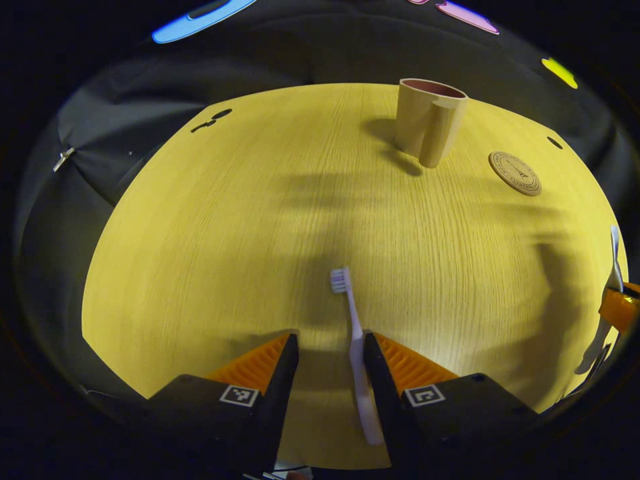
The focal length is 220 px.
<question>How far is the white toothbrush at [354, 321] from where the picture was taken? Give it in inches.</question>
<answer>Around 5.8 inches</answer>
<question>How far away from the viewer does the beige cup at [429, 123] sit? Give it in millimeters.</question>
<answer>Around 155 millimeters</answer>
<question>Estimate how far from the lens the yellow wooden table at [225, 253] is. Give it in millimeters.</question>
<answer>Around 196 millimeters</answer>
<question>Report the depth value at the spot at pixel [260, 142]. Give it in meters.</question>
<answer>Around 0.282 meters</answer>
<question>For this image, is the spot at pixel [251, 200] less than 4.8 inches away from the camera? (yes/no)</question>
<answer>No</answer>
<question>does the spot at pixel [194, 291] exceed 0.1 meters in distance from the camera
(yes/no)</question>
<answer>Yes</answer>
